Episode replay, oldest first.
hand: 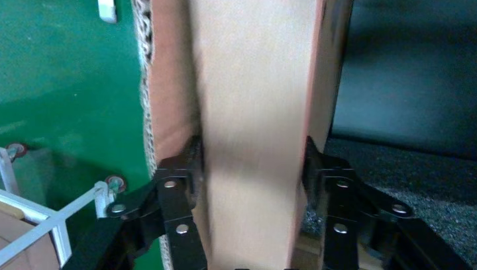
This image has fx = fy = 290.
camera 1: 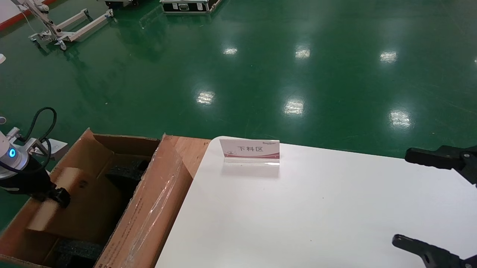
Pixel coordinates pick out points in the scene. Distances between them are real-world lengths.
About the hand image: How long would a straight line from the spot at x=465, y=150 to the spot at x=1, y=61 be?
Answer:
~2.26 metres
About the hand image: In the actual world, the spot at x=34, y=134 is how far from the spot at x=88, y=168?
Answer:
~0.47 metres
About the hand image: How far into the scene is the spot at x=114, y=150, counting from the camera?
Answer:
~1.68 metres
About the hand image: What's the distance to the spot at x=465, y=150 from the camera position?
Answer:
~0.30 metres
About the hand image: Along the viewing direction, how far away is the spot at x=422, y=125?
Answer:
~0.30 metres
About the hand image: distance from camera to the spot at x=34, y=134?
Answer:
~1.90 metres
